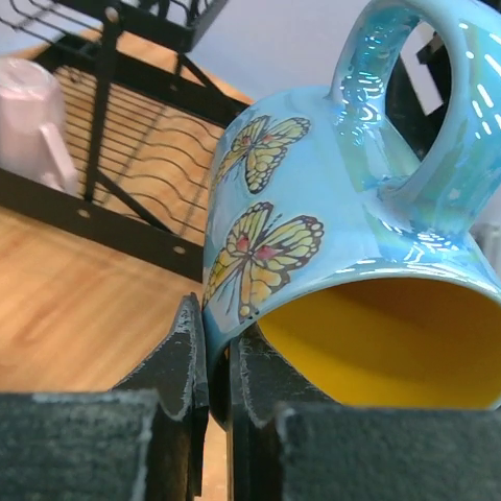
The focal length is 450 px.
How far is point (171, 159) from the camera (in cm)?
59.9
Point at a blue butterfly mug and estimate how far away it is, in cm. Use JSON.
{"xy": [359, 199], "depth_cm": 10.8}
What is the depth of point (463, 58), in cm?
8.8
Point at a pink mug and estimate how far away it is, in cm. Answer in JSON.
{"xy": [23, 119], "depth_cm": 38.6}
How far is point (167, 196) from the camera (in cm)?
55.3
